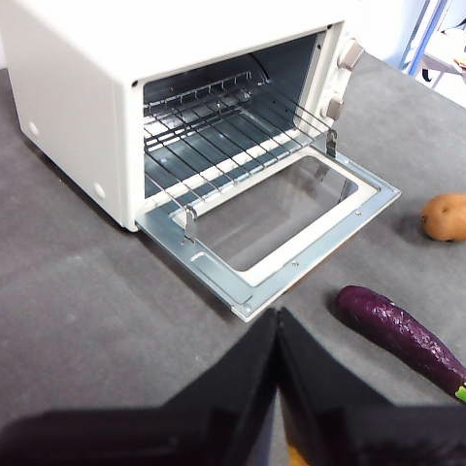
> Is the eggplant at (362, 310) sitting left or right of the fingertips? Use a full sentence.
In the photo, the eggplant at (362, 310) is found to the right of the gripper.
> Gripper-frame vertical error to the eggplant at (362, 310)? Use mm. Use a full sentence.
For the arm to point straight at the eggplant at (362, 310), its up/down shift in the gripper's own frame is 156 millimeters down.
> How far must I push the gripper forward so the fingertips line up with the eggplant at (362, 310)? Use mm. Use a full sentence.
The forward offset of the eggplant at (362, 310) from the gripper's fingertips along the approach axis is 282 millimeters.
